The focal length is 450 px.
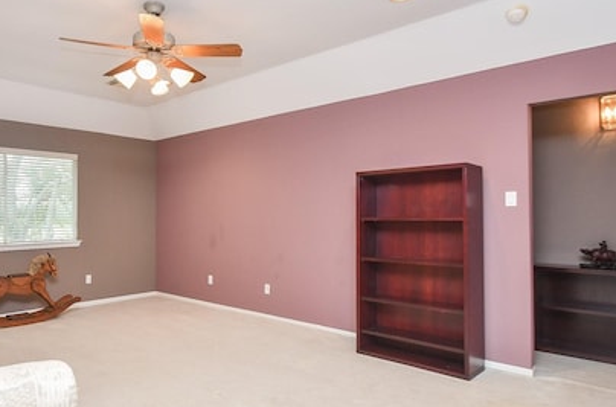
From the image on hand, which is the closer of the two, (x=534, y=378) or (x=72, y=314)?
(x=534, y=378)

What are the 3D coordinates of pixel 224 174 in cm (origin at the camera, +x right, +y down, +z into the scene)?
(-110, -37, 568)

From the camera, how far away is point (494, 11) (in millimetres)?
3541

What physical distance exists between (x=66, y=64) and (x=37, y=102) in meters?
1.07

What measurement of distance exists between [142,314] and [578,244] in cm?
459

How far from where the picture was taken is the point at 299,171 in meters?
5.01

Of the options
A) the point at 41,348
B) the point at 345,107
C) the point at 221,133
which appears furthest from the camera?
the point at 221,133

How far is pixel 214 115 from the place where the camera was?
18.6ft

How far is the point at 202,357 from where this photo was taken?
3.73 metres

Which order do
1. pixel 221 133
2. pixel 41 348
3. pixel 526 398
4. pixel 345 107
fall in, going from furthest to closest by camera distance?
pixel 221 133 → pixel 345 107 → pixel 41 348 → pixel 526 398

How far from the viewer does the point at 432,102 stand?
163 inches

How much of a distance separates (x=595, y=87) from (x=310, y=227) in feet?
8.80

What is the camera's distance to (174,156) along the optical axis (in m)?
6.30

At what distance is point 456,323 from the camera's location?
4.07 metres

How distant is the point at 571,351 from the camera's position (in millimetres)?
4238

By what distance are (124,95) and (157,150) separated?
1135 millimetres

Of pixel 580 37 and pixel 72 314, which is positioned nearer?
pixel 580 37

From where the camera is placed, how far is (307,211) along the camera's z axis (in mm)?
4950

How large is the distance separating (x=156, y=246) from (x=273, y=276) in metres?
2.30

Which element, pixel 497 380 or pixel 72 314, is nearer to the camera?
pixel 497 380

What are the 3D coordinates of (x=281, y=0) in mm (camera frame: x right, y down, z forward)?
(-217, -1506, 3345)

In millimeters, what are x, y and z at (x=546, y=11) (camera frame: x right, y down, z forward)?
(1625, -1336, 3407)

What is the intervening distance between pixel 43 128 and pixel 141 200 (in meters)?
1.66
